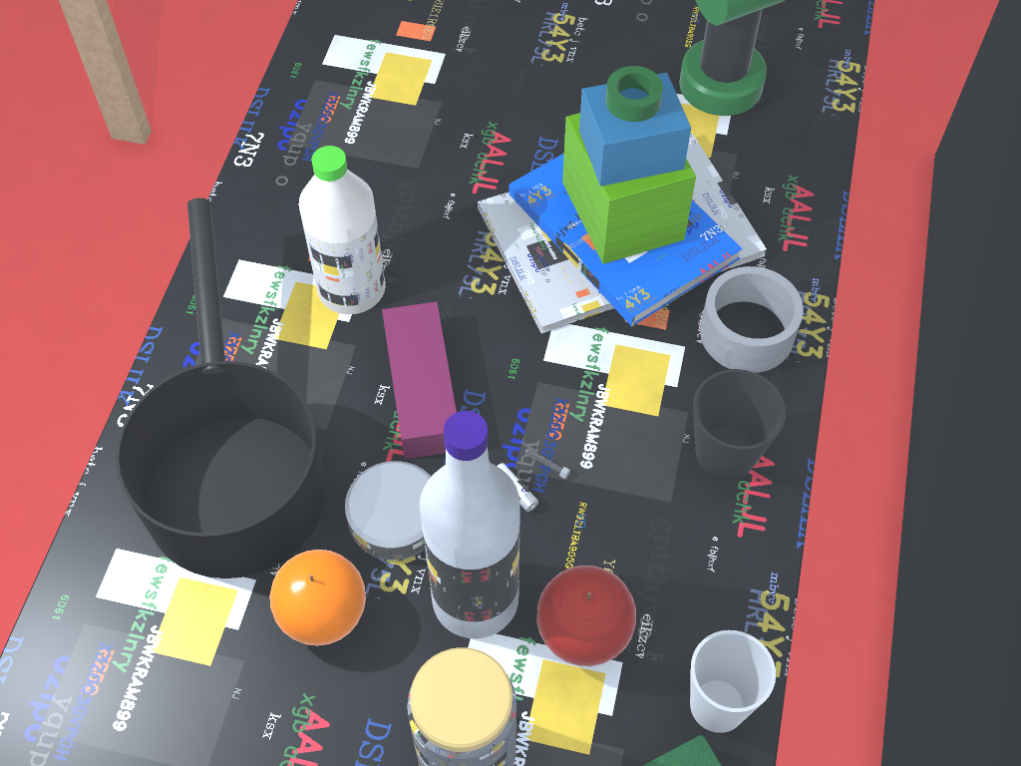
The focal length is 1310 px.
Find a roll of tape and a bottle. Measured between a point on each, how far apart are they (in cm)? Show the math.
Roll of tape: at (631, 106), depth: about 117.0 cm
Bottle: at (472, 534), depth: about 96.0 cm
Difference across the image: about 38.3 cm
Depth difference = 117.0 - 96.0 = 21.0 cm
Distance = sqrt(difference across the image^2 + depth difference^2) = sqrt(38.3^2 + 21.0^2) = 43.7 cm
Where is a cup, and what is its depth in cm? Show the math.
Location: (729, 679)
Edges: (732, 630), (732, 729)
Span in pixels = 729 - 630 = 99 px
True span: about 8.1 cm
Depth = focal length * true span / span in pixels = 1310 * 8.1 / 99 = 107.2 cm
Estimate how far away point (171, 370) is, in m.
1.268
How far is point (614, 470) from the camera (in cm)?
121.2
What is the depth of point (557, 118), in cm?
143.8
